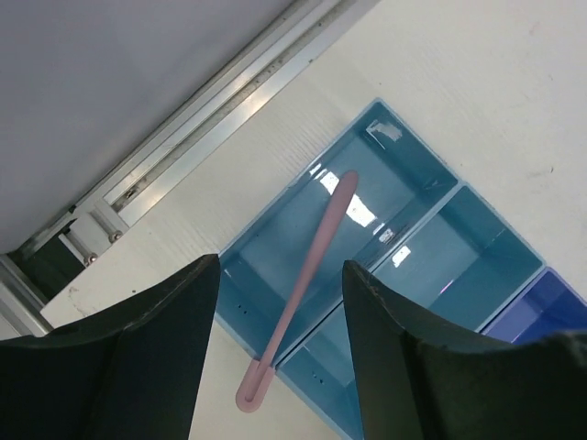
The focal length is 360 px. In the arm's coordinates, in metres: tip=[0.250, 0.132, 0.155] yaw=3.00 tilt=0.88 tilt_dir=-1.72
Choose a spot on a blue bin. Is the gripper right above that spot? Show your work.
Blue bin: pixel (547, 307)
Spot straight below the gripper: (286, 244)
Offset right in the image ≈ 0.200 m
Offset up in the image ≈ -0.045 m
Image right, in the arm's axes = (cos(yaw), sin(yaw)) = (cos(3.00), sin(3.00)) = (-0.990, 0.141)
Image up, in the arm's axes = (-sin(yaw), cos(yaw)) = (-0.141, -0.990)
Move = offset right × image right + offset up × image up = 0.200 × (-0.990, 0.141) + (-0.045) × (-0.141, -0.990) = (-0.192, 0.073) m
Goal = tip + move = (0.250, 0.132) + (-0.192, 0.073) = (0.058, 0.205) m
Length of the move = √((-0.192)² + 0.073²) = 0.205 m
Lined up (within 0.02 m)? 0.205 ≥ 0.02, so no
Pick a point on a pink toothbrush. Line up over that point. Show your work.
Pink toothbrush: pixel (260, 373)
Spot straight below the gripper: (286, 244)
Offset right in the image ≈ -0.012 m
Offset up in the image ≈ -0.070 m
Image right, in the arm's axes = (cos(yaw), sin(yaw)) = (cos(3.00), sin(3.00)) = (-0.990, 0.141)
Image up, in the arm's axes = (-sin(yaw), cos(yaw)) = (-0.141, -0.990)
Move = offset right × image right + offset up × image up = -0.012 × (-0.990, 0.141) + (-0.070) × (-0.141, -0.990) = (0.022, 0.068) m
Goal = tip + move = (0.250, 0.132) + (0.022, 0.068) = (0.272, 0.200) m
Length of the move = √(0.022² + 0.068²) = 0.071 m
Lined up before the move (within 0.02 m)? 0.071 ≥ 0.02, so no
